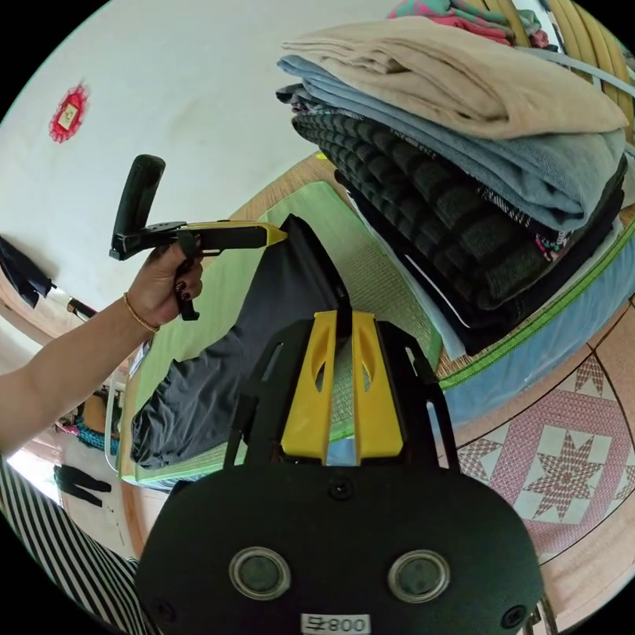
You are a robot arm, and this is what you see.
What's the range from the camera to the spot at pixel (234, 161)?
It's roughly 79.9 cm from the lens.

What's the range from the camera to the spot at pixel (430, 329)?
It's roughly 25.4 cm from the lens.

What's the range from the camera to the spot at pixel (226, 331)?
It's roughly 50.3 cm from the lens.

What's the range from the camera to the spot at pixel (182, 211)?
It's roughly 91.1 cm from the lens.

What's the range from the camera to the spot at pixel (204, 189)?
It's roughly 86.0 cm from the lens.

